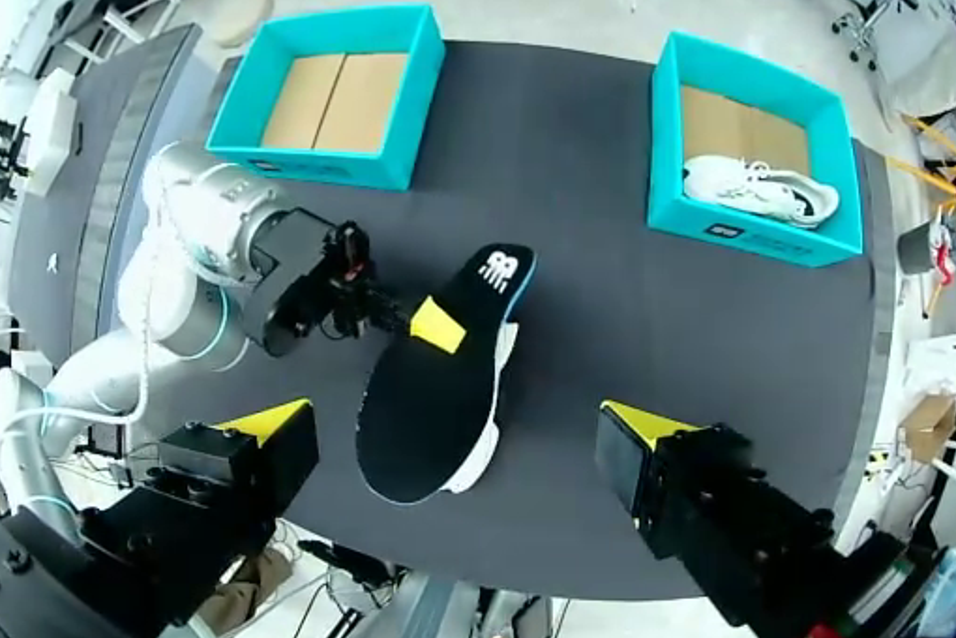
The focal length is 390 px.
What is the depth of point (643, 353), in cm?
54.6
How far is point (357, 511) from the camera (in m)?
0.580
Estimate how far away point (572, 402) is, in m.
0.554
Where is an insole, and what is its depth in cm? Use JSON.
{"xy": [420, 432], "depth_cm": 23.8}
